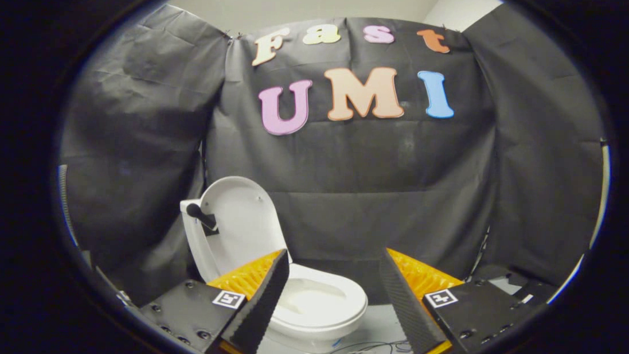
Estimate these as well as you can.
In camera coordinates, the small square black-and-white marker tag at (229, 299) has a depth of 6.3 centimetres.
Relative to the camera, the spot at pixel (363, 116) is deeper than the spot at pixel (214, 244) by 28.6 centimetres.
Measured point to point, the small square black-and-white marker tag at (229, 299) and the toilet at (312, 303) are 59.9 centimetres apart.
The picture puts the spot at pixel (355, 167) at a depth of 81.3 centimetres.
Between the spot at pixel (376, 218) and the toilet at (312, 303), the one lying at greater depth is the spot at pixel (376, 218).
